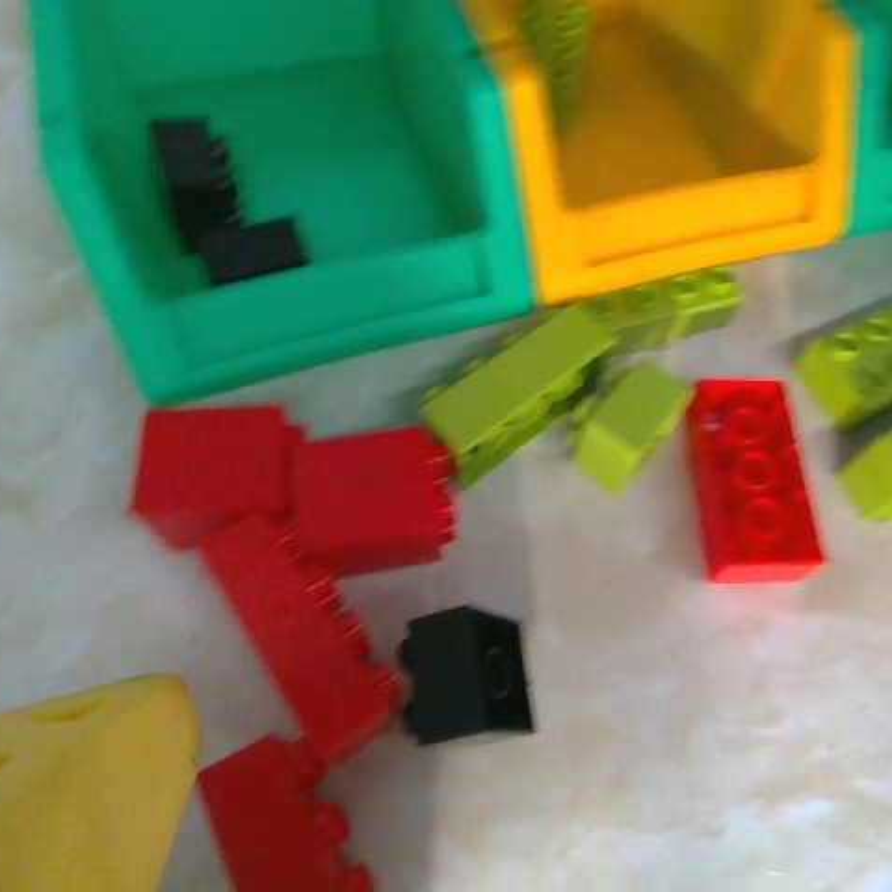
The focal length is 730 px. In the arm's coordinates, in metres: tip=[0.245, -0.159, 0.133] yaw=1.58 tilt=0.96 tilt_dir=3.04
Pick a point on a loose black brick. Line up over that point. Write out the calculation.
Loose black brick: at (469, 675)
Spot straight below the gripper: (486, 785)
Error right in the image ≈ -0.008 m
Error up in the image ≈ 0.022 m
Image right, in the arm's axes = (cos(yaw), sin(yaw)) = (cos(1.58), sin(1.58)) = (-0.009, 1.000)
Image up, in the arm's axes = (-sin(yaw), cos(yaw)) = (-1.000, -0.009)
Move = error right × image right + error up × image up = -0.008 × (-0.009, 1.000) + 0.022 × (-1.000, -0.009) = (-0.022, -0.008) m
Target = tip + move = (0.245, -0.159) + (-0.022, -0.008) = (0.223, -0.167) m
Distance to move = √((-0.022)² + (-0.008)²) = 0.023 m
Already lined up (within 0.02 m)? 0.023 ≥ 0.02, so no
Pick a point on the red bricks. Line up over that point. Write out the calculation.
Red bricks: at (298, 634)
Spot straight below the gripper: (486, 785)
Error right in the image ≈ -0.051 m
Error up in the image ≈ 0.031 m
Image right, in the arm's axes = (cos(yaw), sin(yaw)) = (cos(1.58), sin(1.58)) = (-0.009, 1.000)
Image up, in the arm's axes = (-sin(yaw), cos(yaw)) = (-1.000, -0.009)
Move = error right × image right + error up × image up = -0.051 × (-0.009, 1.000) + 0.031 × (-1.000, -0.009) = (-0.031, -0.051) m
Target = tip + move = (0.245, -0.159) + (-0.031, -0.051) = (0.214, -0.210) m
Distance to move = √((-0.031)² + (-0.051)²) = 0.060 m
Already lined up (within 0.02 m)? 0.060 ≥ 0.02, so no
